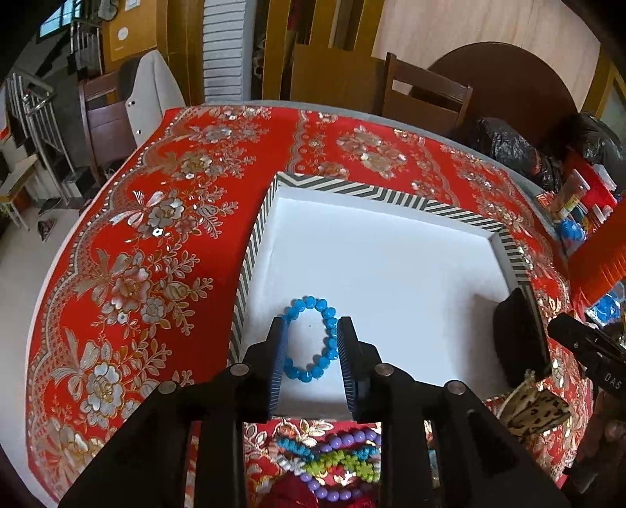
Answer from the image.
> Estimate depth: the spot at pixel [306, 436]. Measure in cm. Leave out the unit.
14.4
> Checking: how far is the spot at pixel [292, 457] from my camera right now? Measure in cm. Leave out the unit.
12.6
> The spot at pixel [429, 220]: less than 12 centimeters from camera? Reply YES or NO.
NO
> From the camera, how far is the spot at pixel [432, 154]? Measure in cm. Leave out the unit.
42.8
